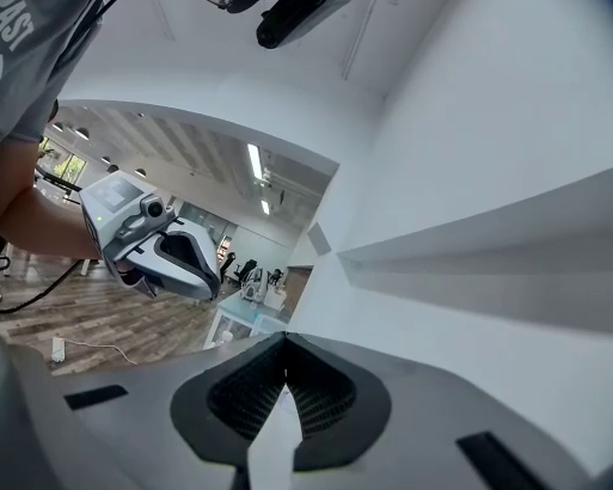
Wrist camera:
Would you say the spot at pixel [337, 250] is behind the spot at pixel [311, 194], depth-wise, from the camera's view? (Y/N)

N

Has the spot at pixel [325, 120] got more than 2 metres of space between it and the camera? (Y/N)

N

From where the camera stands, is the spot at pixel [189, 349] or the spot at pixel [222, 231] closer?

spot at pixel [189, 349]

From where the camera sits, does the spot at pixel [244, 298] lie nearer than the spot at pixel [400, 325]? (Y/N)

N

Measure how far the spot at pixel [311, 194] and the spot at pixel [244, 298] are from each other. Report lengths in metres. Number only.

2.29

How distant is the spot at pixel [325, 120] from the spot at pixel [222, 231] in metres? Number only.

4.83

